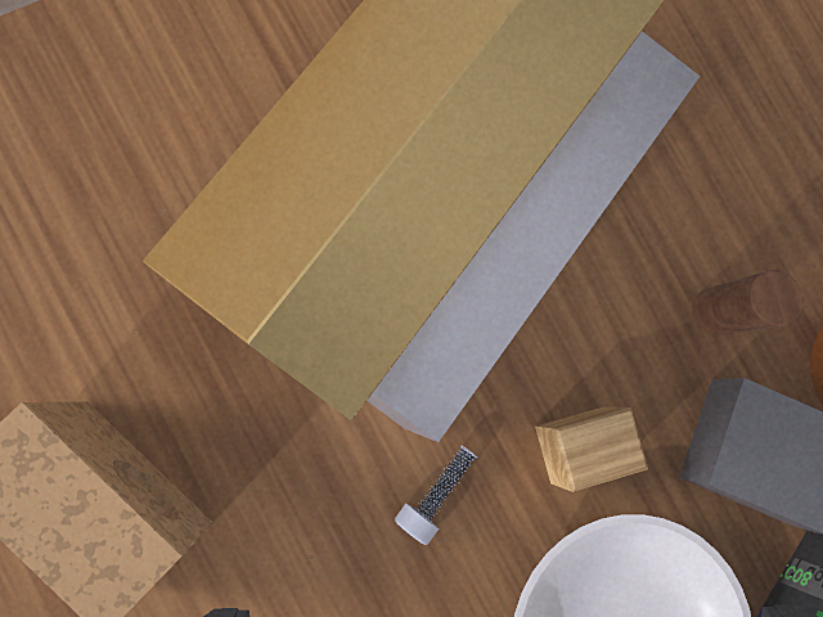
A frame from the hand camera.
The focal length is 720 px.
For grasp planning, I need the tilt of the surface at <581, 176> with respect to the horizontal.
0 degrees
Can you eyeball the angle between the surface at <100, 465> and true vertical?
1 degree
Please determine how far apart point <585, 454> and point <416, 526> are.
65 mm
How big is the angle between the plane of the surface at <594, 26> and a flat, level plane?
26 degrees
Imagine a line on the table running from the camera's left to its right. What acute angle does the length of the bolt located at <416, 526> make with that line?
52 degrees
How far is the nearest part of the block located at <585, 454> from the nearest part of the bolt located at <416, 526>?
26 mm
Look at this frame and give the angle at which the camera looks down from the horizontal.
80 degrees
